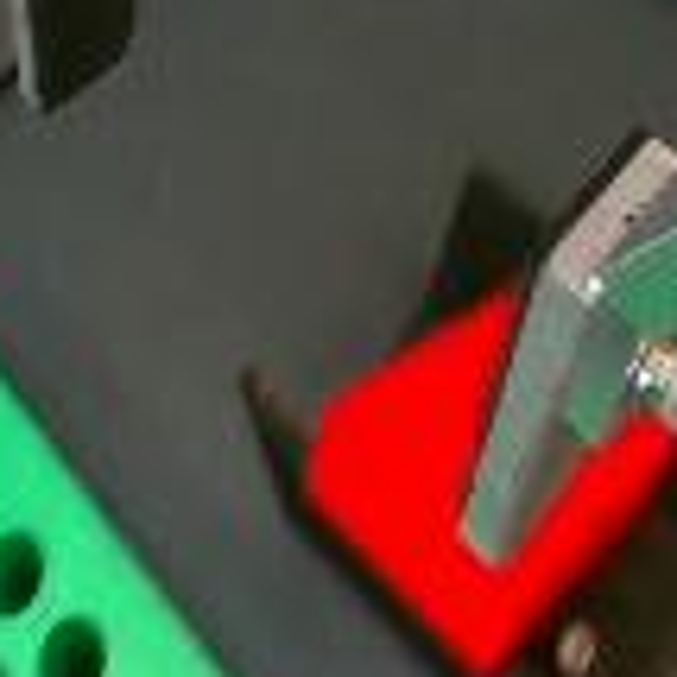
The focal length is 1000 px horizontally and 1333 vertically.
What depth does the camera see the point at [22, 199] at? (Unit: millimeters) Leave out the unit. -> 418
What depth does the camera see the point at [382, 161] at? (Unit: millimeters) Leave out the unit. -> 400
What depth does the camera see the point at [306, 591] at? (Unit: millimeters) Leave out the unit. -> 336
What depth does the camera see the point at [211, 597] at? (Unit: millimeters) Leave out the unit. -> 338
